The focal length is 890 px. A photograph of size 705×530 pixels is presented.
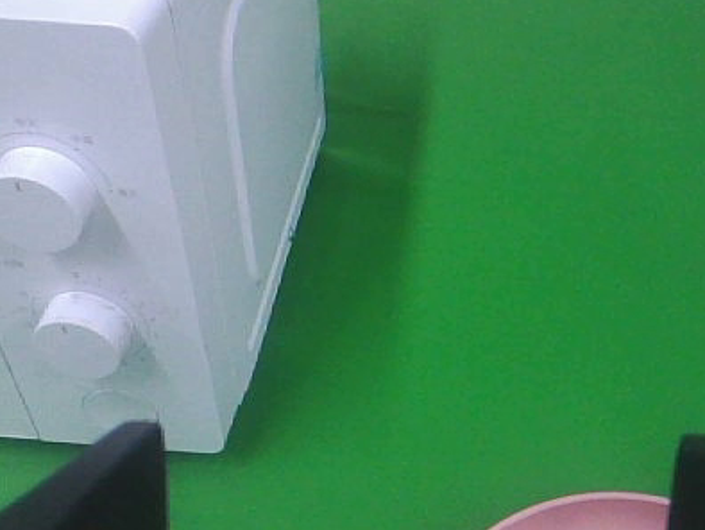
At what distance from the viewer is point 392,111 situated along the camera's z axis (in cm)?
67.6

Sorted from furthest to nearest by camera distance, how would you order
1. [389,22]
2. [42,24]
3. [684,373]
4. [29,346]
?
1. [389,22]
2. [684,373]
3. [29,346]
4. [42,24]

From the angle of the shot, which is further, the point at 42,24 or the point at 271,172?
the point at 271,172

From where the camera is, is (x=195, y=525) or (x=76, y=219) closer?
(x=76, y=219)

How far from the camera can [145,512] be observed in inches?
4.21

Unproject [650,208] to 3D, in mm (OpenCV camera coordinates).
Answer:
(202, -38, 592)

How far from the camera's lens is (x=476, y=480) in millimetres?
450

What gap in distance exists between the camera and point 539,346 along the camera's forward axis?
51.1 cm

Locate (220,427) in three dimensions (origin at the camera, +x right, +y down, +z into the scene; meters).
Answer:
(-0.062, 0.077, 0.432)

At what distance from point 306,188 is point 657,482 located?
28.1 cm

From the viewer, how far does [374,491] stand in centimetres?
44.6

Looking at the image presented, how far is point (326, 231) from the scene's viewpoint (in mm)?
583

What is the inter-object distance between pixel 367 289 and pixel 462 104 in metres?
0.209

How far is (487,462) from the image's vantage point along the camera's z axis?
45.7 cm

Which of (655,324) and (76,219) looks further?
(655,324)

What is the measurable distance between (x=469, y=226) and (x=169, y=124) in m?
0.298

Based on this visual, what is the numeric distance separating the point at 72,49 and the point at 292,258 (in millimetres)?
282

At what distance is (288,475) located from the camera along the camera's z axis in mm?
454

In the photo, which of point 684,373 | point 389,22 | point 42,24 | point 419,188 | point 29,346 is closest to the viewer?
point 42,24

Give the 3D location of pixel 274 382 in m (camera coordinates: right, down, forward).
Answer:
(-0.042, 0.064, 0.496)

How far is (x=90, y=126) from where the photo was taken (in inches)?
12.37

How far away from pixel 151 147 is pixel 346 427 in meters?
0.211

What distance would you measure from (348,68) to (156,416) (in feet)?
1.250
